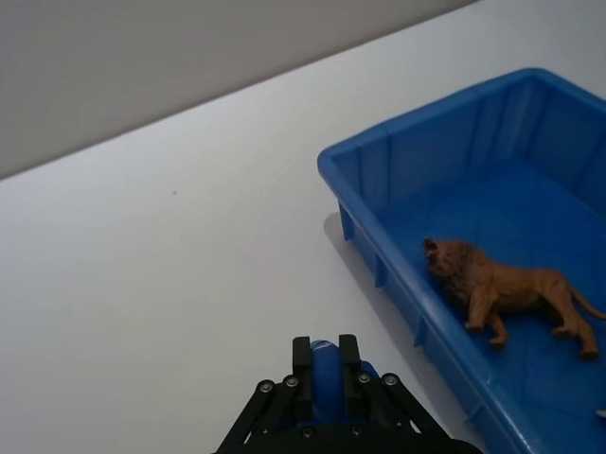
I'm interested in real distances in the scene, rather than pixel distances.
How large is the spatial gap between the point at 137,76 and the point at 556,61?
448 mm

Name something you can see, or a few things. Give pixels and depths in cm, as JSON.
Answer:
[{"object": "box", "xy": [416, 114], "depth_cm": 24.5}, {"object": "brown doll", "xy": [507, 288], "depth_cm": 20.2}]

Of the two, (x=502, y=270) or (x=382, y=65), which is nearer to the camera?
(x=502, y=270)

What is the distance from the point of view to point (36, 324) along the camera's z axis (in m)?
0.270

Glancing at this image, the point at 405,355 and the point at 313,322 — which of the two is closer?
the point at 405,355

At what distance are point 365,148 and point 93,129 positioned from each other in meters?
0.341

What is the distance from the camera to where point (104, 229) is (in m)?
0.327

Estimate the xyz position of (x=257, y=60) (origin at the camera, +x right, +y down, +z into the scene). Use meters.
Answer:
(-0.057, -0.194, 0.446)

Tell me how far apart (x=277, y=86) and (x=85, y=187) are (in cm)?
23.9

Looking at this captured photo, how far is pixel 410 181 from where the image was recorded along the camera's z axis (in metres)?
0.276

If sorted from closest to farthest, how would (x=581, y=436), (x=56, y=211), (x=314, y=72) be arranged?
1. (x=581, y=436)
2. (x=56, y=211)
3. (x=314, y=72)

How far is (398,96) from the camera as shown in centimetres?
39.3

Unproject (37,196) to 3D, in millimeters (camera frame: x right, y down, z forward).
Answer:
(-270, -25, 374)

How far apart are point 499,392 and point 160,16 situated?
1.392 feet

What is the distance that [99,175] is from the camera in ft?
1.256

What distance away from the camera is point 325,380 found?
158 millimetres

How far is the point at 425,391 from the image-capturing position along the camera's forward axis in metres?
0.202

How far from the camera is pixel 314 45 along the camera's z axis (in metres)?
0.463
